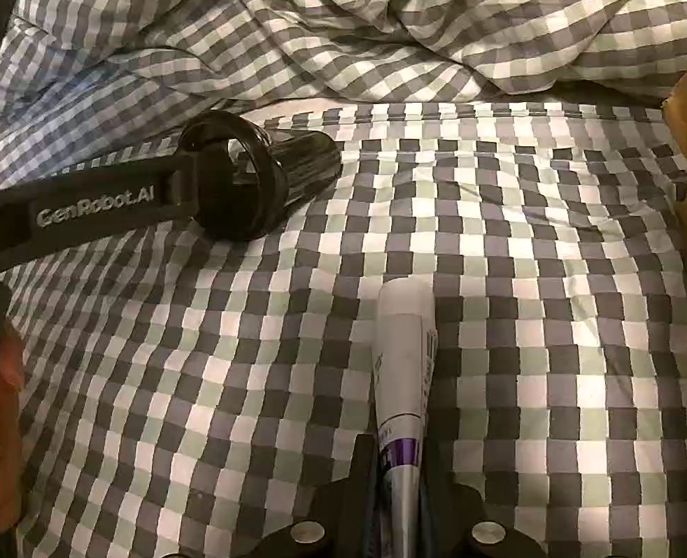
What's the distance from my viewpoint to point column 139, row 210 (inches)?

about 4.7 inches

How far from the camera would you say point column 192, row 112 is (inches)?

about 11.1 inches

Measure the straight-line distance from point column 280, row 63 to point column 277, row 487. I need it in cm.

about 25.0 centimeters

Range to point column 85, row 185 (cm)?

about 10.0 centimeters

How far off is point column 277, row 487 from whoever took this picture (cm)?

about 11.9 centimeters

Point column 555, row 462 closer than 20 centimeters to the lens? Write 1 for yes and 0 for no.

1

